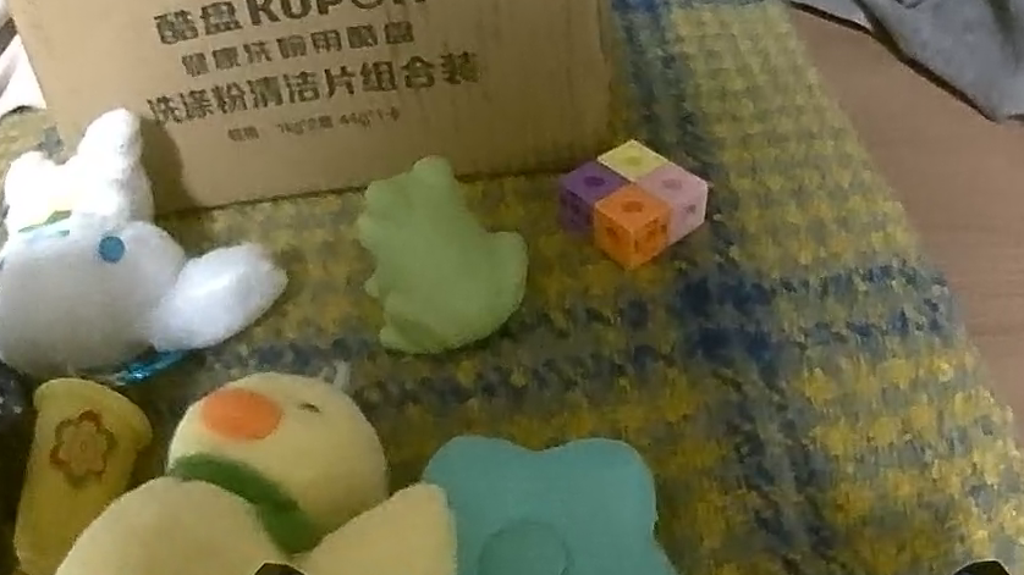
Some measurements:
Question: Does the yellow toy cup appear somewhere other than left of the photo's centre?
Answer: no

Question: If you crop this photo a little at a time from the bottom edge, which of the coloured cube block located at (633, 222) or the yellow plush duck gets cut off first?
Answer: the yellow plush duck

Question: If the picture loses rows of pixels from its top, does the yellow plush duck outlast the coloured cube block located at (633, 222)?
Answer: yes

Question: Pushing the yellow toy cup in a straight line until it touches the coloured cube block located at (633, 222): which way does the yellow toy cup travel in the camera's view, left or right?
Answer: right

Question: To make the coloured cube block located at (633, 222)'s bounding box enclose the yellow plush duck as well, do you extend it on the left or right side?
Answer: left

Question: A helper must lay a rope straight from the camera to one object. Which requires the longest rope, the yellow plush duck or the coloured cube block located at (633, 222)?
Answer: the coloured cube block

